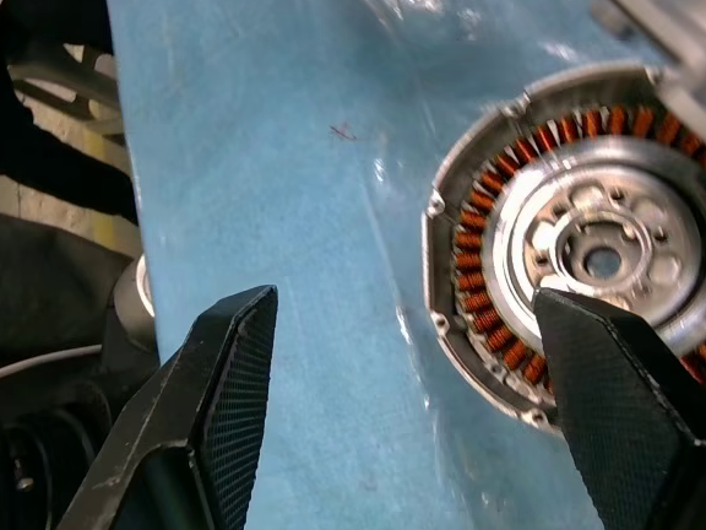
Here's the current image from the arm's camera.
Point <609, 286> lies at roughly one hundred twenty-four millimetres from the camera.
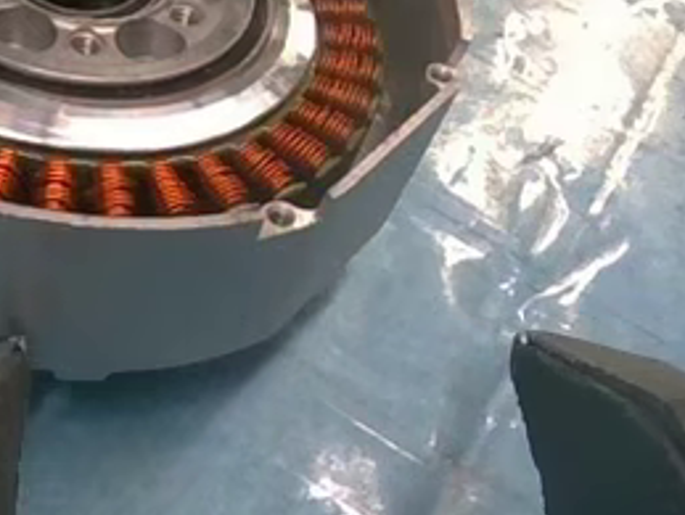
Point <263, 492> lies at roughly one hundred fourteen millimetres from the camera.
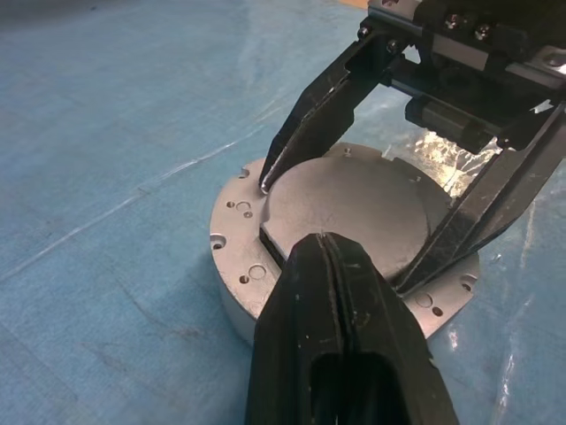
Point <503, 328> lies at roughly one hundred thirty-six millimetres from the camera.
